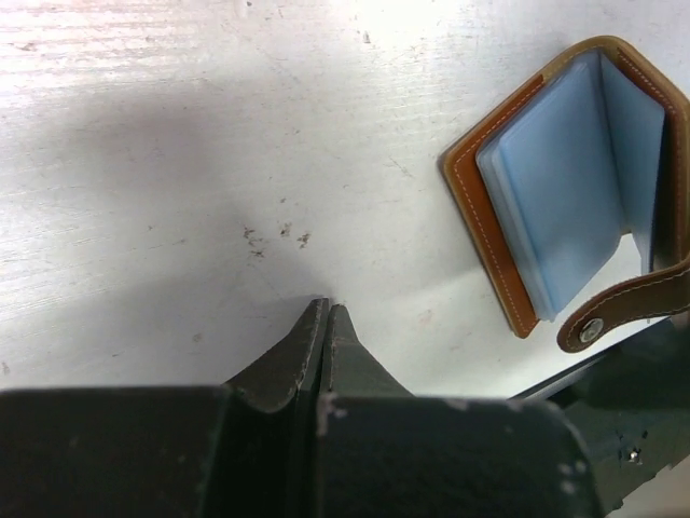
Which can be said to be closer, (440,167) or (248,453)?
(248,453)

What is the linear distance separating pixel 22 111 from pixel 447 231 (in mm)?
138

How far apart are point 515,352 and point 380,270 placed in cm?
10.0

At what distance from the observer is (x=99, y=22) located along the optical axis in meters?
0.10

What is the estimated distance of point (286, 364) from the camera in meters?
0.09

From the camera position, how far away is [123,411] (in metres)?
0.03

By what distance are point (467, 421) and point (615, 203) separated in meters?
0.20

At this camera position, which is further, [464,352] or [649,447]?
[649,447]

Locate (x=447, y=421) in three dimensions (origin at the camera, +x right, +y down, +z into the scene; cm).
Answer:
(0.8, 1.2, 3.2)

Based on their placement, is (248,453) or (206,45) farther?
(206,45)

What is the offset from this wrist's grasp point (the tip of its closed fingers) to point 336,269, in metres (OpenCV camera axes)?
(0.003, -0.015, 0.001)

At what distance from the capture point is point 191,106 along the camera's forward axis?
114 mm

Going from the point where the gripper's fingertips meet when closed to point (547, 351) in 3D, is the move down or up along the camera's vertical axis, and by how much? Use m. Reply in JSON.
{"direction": "down", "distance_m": 0.029}

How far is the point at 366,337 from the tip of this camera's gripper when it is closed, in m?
0.02

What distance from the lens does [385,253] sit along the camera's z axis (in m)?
0.16

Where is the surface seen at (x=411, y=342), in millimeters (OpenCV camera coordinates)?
(29, 33, 177)

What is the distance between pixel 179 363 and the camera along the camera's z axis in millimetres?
134

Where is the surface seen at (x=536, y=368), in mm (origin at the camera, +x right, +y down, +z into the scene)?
(103, 56, 224)

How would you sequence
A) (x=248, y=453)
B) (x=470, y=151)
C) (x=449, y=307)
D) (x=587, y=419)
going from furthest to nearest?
(x=587, y=419) → (x=449, y=307) → (x=470, y=151) → (x=248, y=453)

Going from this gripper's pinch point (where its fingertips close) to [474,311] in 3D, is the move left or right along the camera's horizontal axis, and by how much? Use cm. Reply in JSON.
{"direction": "right", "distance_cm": 6.4}

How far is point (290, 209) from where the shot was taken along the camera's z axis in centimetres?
13.6

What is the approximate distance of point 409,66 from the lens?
139 millimetres

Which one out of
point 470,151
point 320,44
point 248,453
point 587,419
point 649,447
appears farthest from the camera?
point 649,447

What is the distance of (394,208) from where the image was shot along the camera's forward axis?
0.15 meters

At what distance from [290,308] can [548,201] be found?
0.357 ft

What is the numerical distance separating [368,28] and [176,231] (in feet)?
0.28

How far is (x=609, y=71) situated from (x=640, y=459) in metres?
0.29
